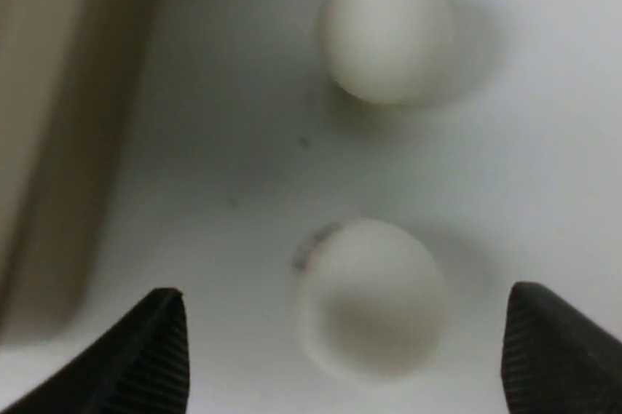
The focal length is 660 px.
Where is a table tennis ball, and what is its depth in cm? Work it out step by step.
Pixel: (387, 18)
Opposite edges: (319, 37), (451, 29)
Apparent span = √((451 − 319)² + (37 − 29)²) = 132 px
Actual span ≈ 3.9 cm
Distance from the camera = focal length × actual span / apparent span = 660 × 3.9 / 132 = 19.5 cm
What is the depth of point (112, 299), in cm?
19.8
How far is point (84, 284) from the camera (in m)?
0.198
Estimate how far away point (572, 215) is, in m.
0.194
